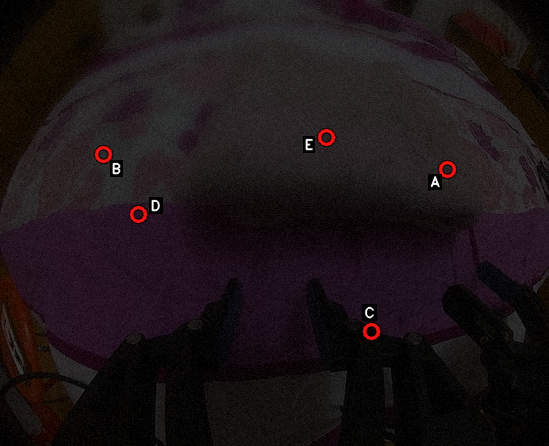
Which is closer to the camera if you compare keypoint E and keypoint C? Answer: keypoint C
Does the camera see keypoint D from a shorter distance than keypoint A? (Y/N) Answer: N
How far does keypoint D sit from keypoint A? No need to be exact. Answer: 23 cm
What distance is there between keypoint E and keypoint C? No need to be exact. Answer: 10 cm
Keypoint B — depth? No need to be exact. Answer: 15 cm
